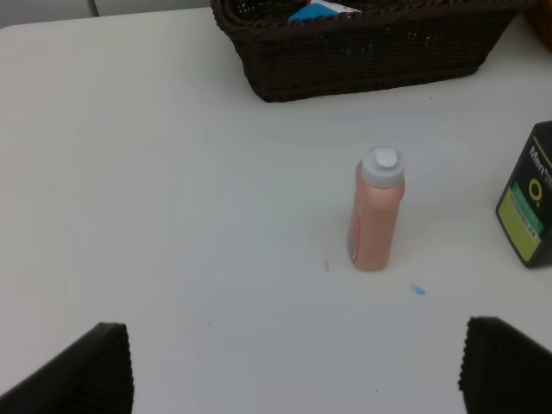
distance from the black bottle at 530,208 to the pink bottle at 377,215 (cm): 12.2
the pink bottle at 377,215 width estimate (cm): 3.3
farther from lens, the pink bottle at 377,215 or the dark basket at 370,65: dark basket
